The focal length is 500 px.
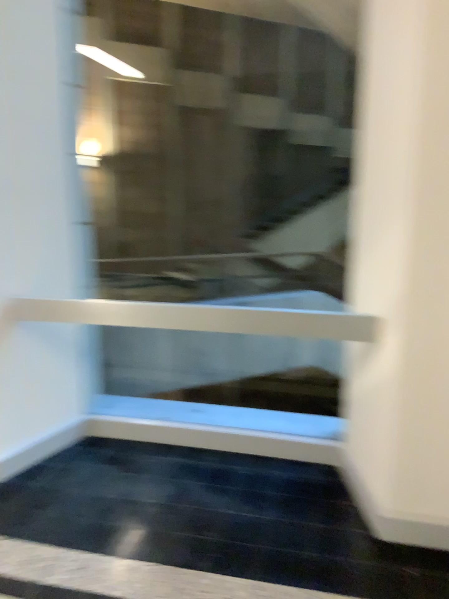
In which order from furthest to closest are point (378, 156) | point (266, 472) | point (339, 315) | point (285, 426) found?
point (285, 426)
point (266, 472)
point (339, 315)
point (378, 156)

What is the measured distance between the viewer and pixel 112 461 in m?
2.82

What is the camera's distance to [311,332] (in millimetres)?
2324

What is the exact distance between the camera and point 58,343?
2.94 metres

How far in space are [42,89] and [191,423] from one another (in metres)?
2.05

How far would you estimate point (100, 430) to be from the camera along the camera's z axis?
10.2 ft

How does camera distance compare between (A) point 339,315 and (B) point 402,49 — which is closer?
(B) point 402,49

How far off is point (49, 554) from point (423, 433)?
166cm

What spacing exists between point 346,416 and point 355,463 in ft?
1.96

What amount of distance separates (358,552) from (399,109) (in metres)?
1.81

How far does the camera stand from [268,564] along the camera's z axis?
204 cm

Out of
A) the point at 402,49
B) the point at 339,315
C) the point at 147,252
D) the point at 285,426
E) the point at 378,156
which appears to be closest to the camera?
the point at 402,49

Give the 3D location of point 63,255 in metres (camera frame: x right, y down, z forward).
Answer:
(-0.98, -0.26, 3.01)

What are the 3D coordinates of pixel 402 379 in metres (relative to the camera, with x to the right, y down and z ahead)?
(0.74, 0.34, 2.09)

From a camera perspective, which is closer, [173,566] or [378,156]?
[173,566]

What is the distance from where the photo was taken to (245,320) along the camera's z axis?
2.36 meters

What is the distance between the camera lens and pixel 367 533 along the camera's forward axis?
2.23 m

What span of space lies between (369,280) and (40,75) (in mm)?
1996

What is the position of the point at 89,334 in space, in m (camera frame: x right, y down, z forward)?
(-0.95, 0.26, 3.46)

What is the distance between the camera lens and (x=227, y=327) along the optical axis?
2.44m

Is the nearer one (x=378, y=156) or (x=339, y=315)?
(x=378, y=156)

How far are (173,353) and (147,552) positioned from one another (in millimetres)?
2693

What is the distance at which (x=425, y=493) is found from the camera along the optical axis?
85.0 inches
